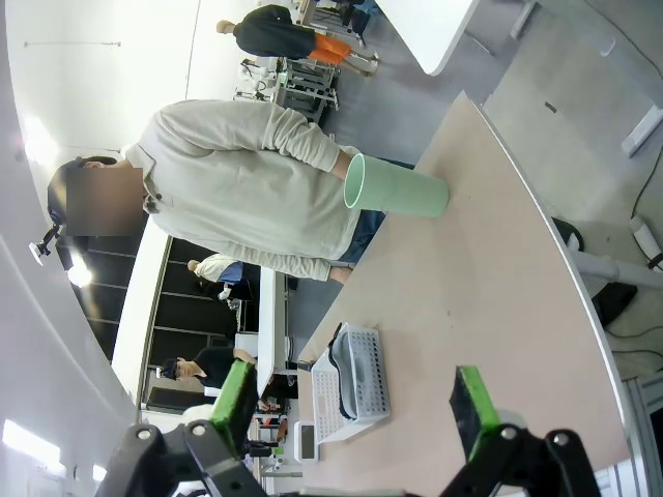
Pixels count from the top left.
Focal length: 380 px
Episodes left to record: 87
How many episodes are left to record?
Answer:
There are 87 episodes left to record.
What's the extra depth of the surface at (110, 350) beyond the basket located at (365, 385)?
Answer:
4575 mm
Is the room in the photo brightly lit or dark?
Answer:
The room is brightly lit, with ceiling lights on.
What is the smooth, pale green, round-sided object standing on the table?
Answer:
It is a cup or a similar open container.
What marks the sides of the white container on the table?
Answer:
Rows of small holes
